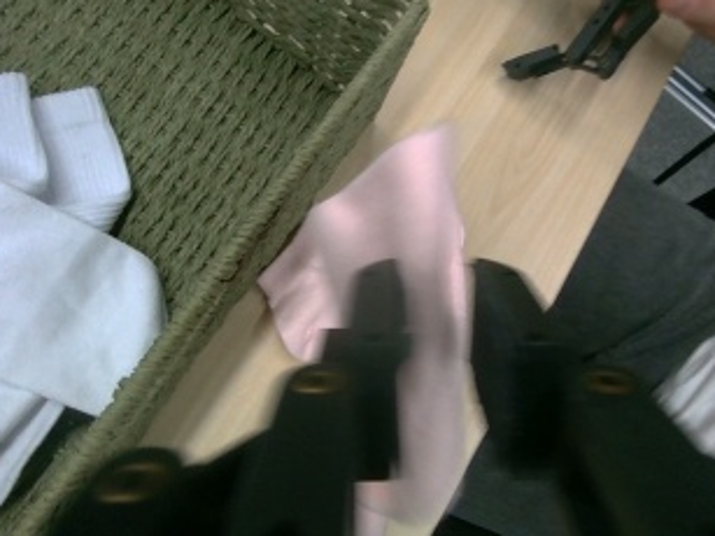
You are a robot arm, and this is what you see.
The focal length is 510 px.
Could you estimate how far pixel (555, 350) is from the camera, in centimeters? 7.4 cm
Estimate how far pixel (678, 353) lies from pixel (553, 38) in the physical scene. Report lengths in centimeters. 28.8 cm
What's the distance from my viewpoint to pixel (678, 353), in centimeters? 42.7 cm
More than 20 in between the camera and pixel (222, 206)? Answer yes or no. No
